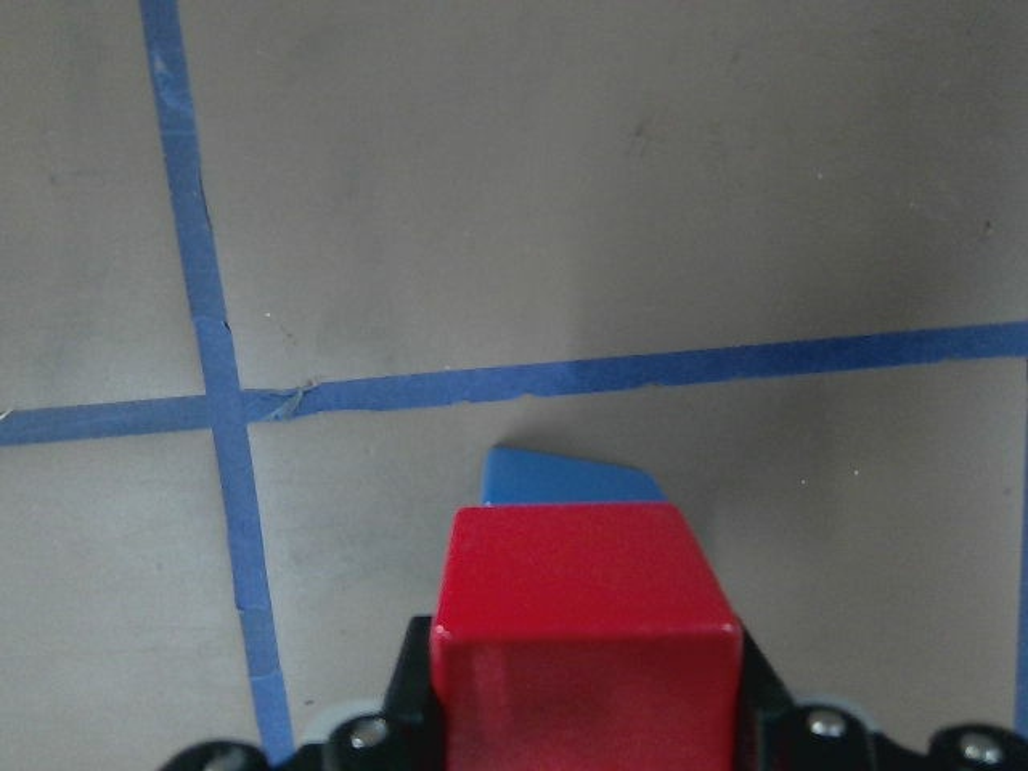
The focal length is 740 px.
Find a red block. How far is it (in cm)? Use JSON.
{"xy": [587, 633], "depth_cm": 12.2}
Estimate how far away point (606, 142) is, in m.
0.20
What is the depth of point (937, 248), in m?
0.21
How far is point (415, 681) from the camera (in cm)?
12.6
